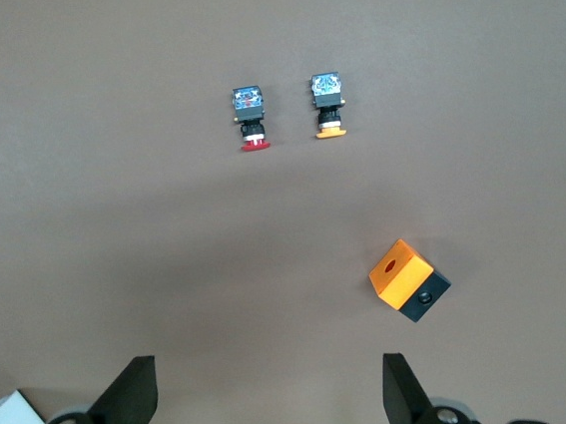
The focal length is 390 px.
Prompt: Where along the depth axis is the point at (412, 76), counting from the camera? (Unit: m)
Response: 0.500 meters.

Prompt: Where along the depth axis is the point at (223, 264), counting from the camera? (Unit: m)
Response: 0.568 meters.

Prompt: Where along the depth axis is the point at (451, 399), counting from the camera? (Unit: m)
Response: 0.611 meters.

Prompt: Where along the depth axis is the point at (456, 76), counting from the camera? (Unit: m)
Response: 0.499 meters.

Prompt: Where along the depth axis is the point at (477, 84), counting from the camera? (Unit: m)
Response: 0.500 meters.

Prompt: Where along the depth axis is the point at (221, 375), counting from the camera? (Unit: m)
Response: 0.611 meters.

